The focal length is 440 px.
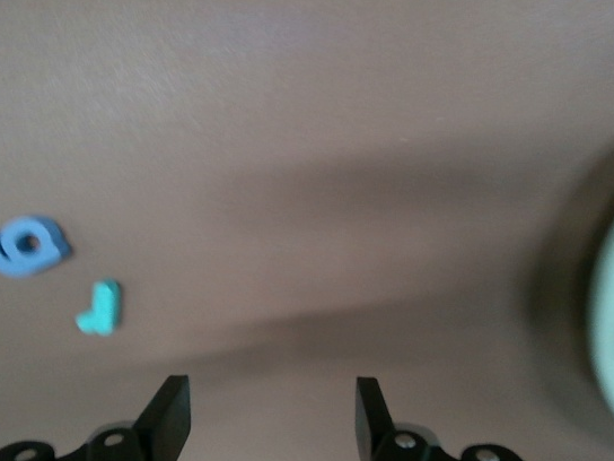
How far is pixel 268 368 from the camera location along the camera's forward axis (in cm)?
22.5

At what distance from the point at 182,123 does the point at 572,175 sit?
0.600ft

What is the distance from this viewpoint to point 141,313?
8.54 inches

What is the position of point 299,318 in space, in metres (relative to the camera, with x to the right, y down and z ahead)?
(-0.004, 0.044, 0.219)

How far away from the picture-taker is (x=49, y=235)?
0.649 ft

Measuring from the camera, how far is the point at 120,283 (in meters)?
0.213

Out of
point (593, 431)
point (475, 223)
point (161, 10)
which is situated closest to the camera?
point (161, 10)

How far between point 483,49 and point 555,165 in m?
0.064

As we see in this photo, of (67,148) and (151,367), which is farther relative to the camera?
(151,367)

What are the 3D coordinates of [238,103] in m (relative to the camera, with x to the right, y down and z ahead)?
(-0.031, -0.057, 0.196)

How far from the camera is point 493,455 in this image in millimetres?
102

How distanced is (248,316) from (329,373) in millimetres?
52

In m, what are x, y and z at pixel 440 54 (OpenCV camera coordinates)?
(0.059, -0.077, 0.193)

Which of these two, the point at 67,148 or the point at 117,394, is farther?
the point at 117,394

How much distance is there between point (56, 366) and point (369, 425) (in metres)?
0.179

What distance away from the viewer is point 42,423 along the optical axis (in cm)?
22.9

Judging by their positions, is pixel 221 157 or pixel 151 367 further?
pixel 151 367

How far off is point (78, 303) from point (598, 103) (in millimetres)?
264

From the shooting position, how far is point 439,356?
8.87 inches

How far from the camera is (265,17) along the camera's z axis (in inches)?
7.43

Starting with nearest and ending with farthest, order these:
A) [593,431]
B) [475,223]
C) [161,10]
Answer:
[161,10] → [475,223] → [593,431]

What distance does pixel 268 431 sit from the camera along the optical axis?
0.233 metres

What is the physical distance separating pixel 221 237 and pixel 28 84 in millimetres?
108
